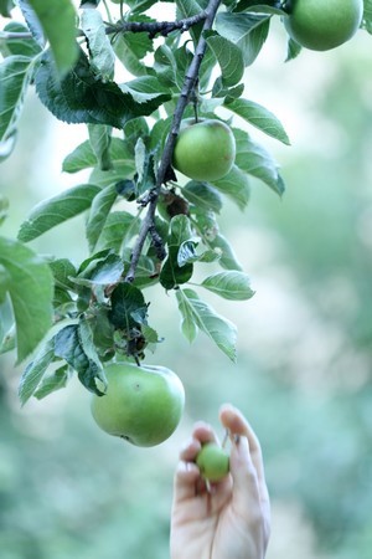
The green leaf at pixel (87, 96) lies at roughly 0.946 meters from the camera.
